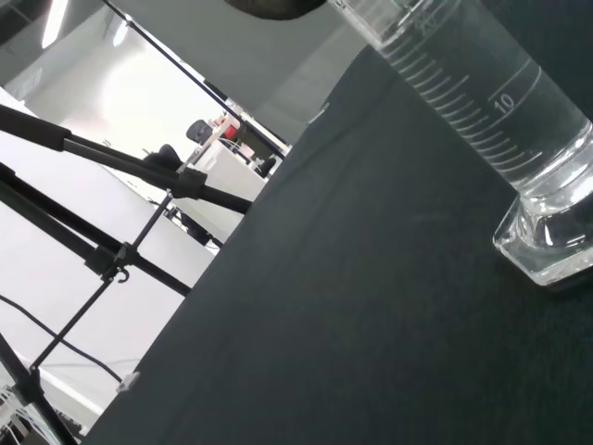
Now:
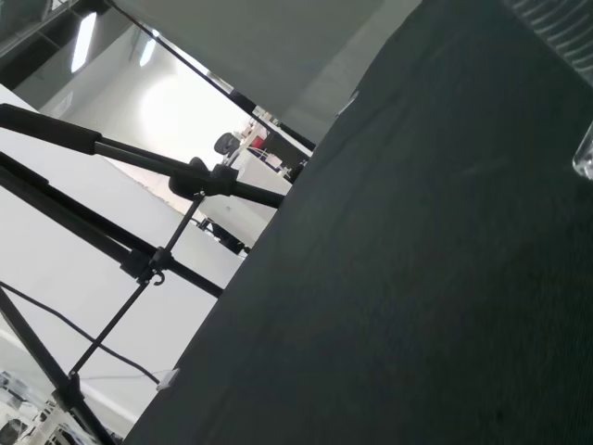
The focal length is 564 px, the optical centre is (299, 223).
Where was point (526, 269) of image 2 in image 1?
[448, 330]
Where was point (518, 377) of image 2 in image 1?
[430, 432]
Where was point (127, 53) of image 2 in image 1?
[100, 31]
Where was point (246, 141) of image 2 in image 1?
[219, 129]
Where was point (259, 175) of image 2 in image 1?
[230, 168]
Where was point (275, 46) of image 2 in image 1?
[252, 40]
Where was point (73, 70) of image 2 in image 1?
[44, 46]
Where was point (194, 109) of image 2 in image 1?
[166, 93]
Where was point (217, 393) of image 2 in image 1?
[175, 404]
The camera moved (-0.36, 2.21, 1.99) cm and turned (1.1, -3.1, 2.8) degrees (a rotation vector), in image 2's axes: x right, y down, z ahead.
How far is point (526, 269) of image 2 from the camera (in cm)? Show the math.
Match in image 1: (448, 330)
Lens distortion: small
Without the rotation = (448, 330) rotated by (-1.1, 3.1, -2.8) degrees = (487, 335)
Parallax in y = 335 − 269 = 66 px
Pixels from centre = 335 − 223 = 112 px
Depth = (focal length × move down − pixels from centre × move ahead) ÷ parallax = (564 × 2.21 − 112 × 1.99) ÷ 66 = (1246.44 − 222.88) ÷ 66 = 1023.56 ÷ 66 = 15.5 cm
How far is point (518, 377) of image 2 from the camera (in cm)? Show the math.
Match in image 1: (430, 432)
Lens distortion: small
Without the rotation = (430, 432) rotated by (-1.1, 3.1, -2.8) degrees = (474, 440)
Parallax in y = 440 − 377 = 63 px
Pixels from centre = 440 − 223 = 217 px
Depth = (focal length × move down − pixels from centre × move ahead) ÷ parallax = (564 × 2.21 − 217 × 1.99) ÷ 63 = (1246.44 − 431.83) ÷ 63 = 814.61 ÷ 63 = 12.9 cm
